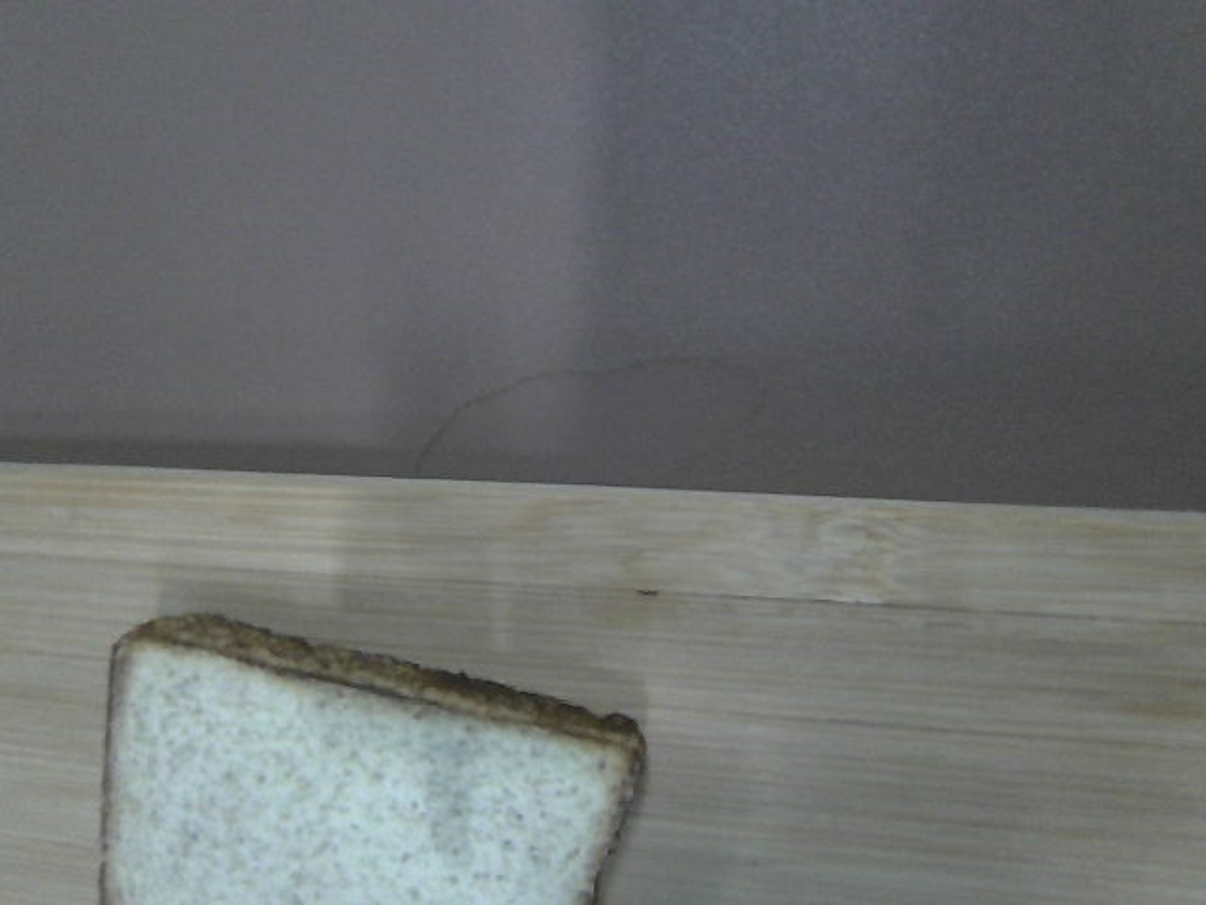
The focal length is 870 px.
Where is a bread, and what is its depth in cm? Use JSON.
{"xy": [287, 772], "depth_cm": 17.1}
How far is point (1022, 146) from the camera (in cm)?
17.1
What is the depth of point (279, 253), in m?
0.201
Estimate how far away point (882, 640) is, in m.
0.164
